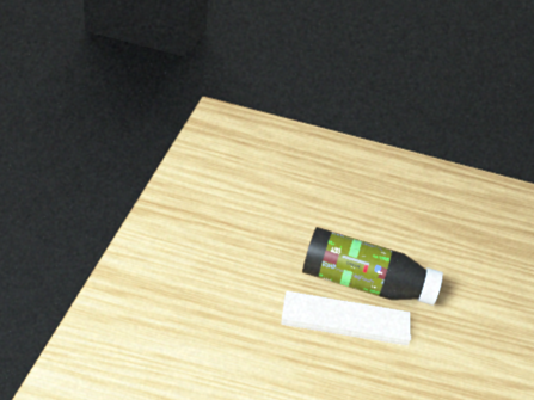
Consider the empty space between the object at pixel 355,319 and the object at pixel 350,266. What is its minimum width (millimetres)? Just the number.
8

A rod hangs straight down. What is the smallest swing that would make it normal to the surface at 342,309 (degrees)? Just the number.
0

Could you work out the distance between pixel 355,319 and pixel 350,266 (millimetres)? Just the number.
43

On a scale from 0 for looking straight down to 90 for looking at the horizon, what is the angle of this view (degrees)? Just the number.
47

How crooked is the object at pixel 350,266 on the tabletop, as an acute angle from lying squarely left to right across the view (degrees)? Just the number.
18

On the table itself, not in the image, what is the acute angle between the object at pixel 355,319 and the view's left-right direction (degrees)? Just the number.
8

